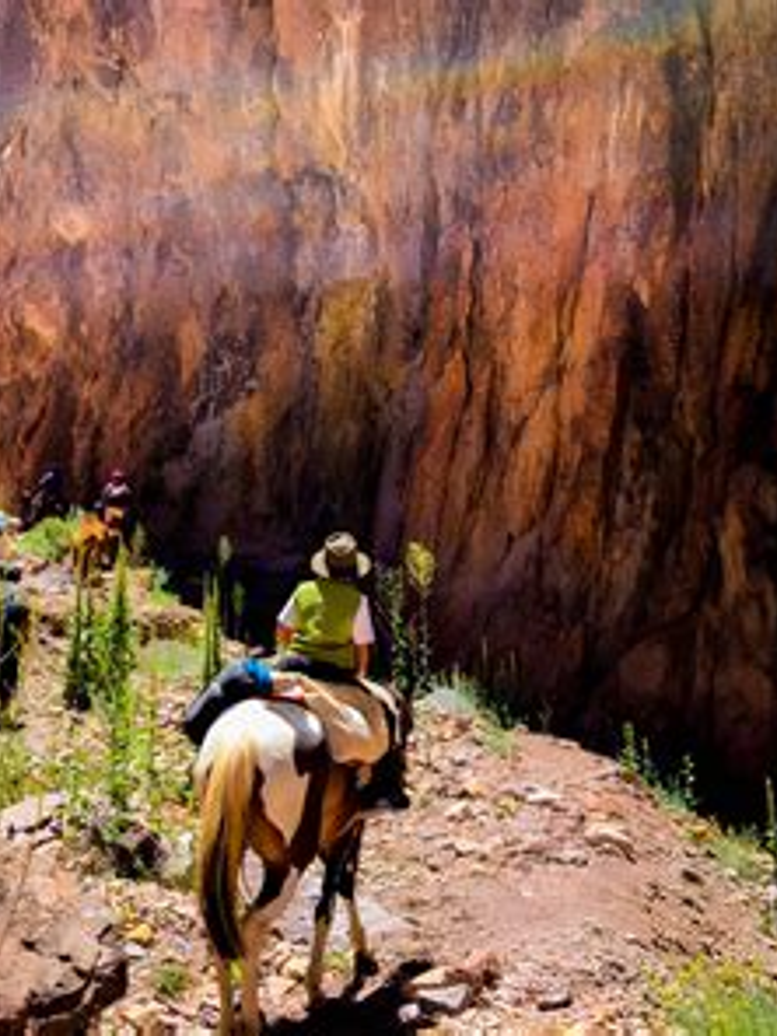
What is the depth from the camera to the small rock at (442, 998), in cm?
547.3
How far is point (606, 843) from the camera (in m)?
7.527
